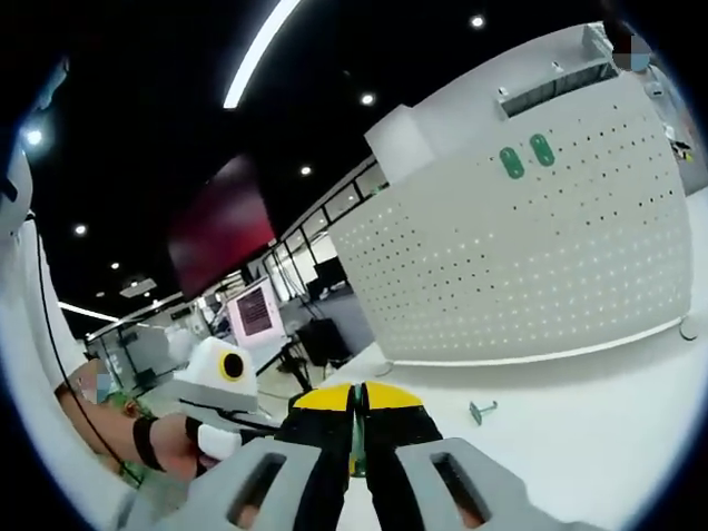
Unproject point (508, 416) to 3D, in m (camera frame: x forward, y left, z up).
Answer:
(0.220, -0.211, -0.205)

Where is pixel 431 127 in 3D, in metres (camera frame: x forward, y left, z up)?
(2.413, -0.935, 1.700)

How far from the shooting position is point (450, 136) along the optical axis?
7.524 ft

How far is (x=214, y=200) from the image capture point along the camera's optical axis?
0.719 m

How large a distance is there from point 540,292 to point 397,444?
1.110ft

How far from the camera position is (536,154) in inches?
8.47

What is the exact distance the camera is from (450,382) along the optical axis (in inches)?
14.71

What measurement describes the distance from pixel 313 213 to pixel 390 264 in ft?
16.062

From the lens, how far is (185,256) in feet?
2.637

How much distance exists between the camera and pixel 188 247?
2.593 feet

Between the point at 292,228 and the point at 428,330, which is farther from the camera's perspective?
the point at 292,228

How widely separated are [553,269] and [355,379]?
0.506 m

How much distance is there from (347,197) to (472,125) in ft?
8.931

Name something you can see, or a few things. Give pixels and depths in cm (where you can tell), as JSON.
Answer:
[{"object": "green hook", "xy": [356, 445]}, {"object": "small hook", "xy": [479, 412], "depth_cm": 24.5}, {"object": "pegboard", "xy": [521, 254], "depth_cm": 27.7}, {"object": "mounted hooks", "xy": [541, 149], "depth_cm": 20.7}]

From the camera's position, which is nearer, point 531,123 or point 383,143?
point 531,123

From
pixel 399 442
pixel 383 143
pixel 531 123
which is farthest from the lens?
pixel 383 143

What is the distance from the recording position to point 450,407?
0.306 m

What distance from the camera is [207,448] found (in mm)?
85
